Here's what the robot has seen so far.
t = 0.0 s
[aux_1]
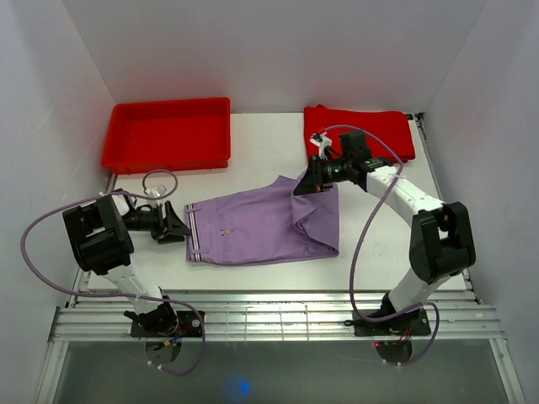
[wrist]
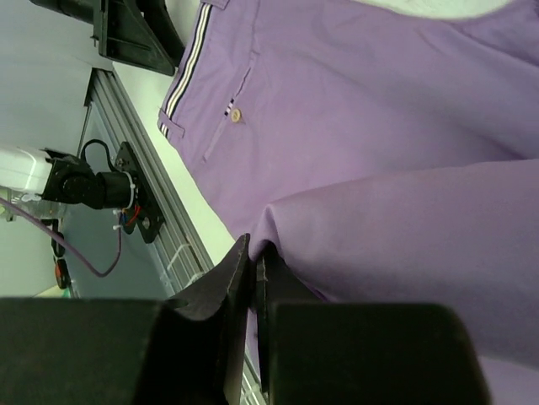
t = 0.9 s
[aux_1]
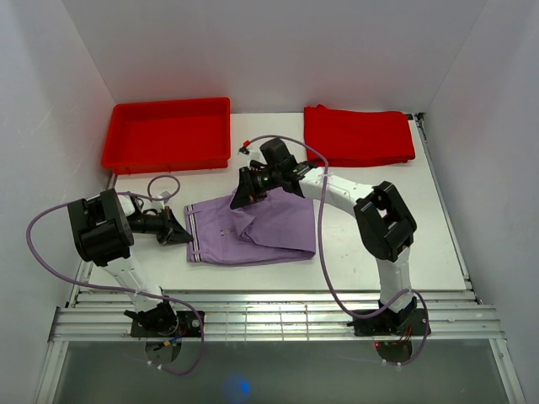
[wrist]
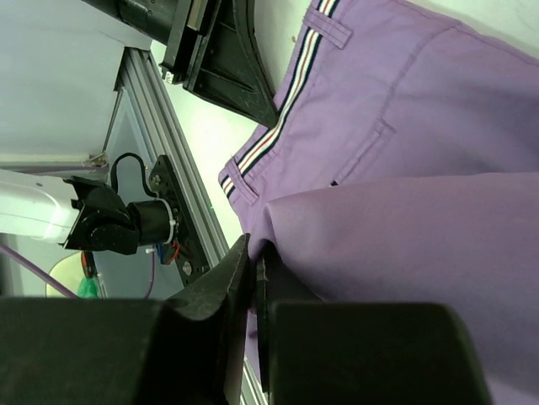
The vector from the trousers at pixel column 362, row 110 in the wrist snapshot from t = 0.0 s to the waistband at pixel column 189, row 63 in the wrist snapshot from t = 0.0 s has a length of 0.246 m.
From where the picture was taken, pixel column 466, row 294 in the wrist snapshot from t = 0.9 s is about 0.114 m away.
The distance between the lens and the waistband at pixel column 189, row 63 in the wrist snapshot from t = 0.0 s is 0.407 m.
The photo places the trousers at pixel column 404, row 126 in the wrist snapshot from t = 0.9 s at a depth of 0.207 m.
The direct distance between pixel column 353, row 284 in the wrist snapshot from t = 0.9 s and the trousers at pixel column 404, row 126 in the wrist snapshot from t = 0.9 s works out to 0.131 m.
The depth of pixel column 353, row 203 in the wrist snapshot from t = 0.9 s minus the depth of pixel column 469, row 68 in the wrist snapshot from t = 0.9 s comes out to -0.041 m.
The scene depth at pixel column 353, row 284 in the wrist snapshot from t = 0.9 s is 0.118 m.
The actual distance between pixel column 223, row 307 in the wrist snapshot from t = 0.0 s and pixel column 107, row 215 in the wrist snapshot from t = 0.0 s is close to 0.711 m.
